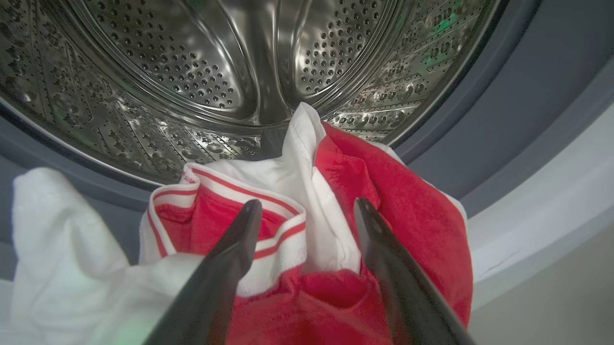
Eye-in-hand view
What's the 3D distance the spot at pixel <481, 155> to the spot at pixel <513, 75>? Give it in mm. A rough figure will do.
47 mm
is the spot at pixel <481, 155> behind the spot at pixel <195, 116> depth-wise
no
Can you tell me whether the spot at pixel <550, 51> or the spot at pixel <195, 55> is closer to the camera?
the spot at pixel <550, 51>
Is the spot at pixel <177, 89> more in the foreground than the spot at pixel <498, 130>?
no
